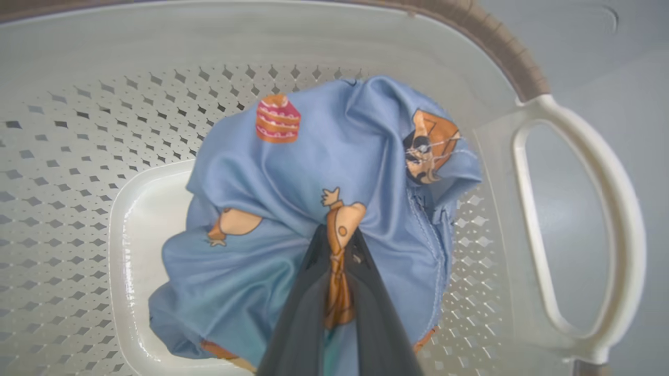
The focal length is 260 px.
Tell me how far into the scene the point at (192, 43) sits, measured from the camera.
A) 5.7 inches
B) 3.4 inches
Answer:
A
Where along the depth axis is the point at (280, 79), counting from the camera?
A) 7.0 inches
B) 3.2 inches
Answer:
A
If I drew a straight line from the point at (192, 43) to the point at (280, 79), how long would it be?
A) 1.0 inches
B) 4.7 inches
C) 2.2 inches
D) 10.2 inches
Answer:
C
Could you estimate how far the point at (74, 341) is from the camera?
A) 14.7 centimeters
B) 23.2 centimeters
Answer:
A
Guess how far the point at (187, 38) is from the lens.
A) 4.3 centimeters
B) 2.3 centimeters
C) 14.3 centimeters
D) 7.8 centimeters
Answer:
C
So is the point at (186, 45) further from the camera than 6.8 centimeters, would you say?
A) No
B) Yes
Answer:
B
